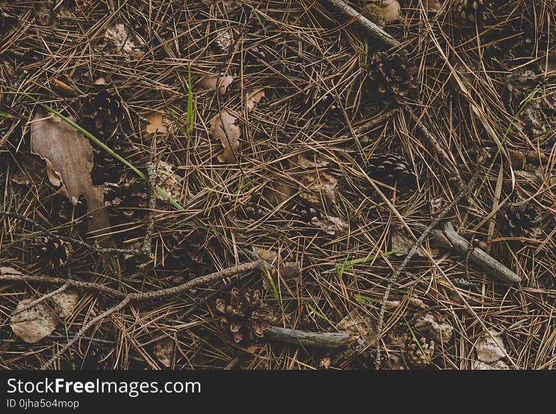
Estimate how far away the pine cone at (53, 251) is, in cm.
80.8
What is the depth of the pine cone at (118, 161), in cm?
82.2
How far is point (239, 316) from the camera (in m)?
0.804
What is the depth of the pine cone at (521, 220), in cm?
84.0
